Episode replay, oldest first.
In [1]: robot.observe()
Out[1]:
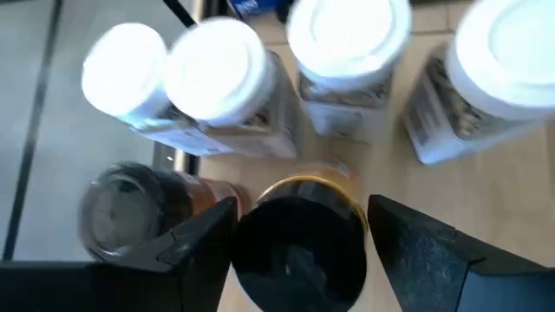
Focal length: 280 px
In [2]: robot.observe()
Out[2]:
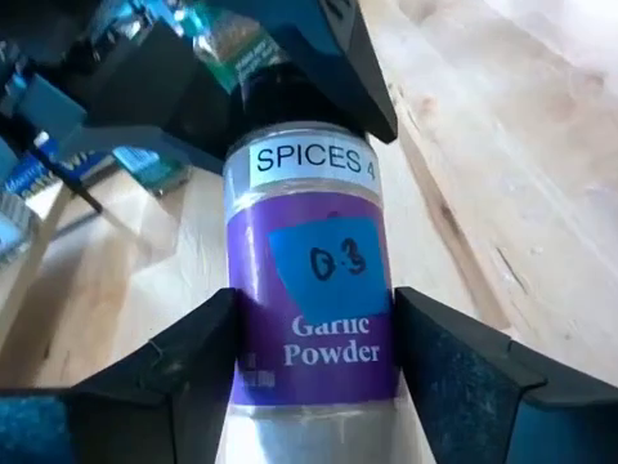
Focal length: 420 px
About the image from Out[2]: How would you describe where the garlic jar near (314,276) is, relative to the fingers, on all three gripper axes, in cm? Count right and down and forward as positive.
[-0.2, -1.5, -1.3]
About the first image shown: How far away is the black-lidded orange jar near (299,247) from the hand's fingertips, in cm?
3.4
